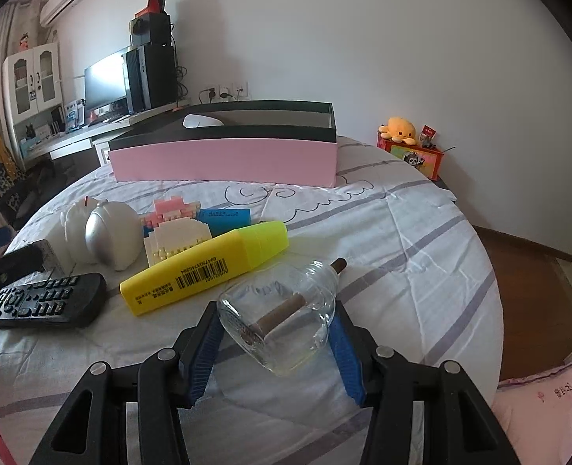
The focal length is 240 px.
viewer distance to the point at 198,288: 12.1 centimeters
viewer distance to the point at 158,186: 23.3 centimeters
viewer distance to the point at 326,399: 7.7 centimeters
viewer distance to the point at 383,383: 5.8 centimeters
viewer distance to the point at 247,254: 13.2 centimeters
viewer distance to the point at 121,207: 12.8 centimeters
